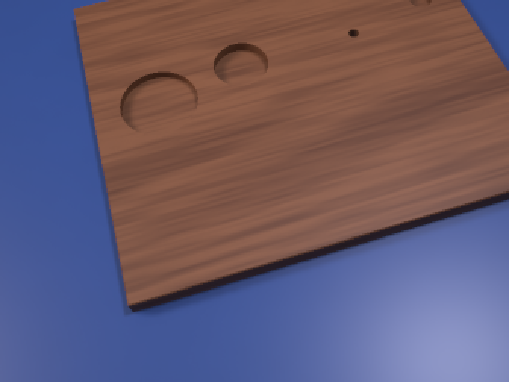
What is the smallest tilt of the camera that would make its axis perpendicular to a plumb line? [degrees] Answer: 61
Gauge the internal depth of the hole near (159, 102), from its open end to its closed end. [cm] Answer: 0.4
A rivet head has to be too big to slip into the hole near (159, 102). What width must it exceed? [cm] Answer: 3.9
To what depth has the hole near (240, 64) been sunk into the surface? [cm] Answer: 0.5
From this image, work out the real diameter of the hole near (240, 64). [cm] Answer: 2.9
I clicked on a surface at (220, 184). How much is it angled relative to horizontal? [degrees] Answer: 0
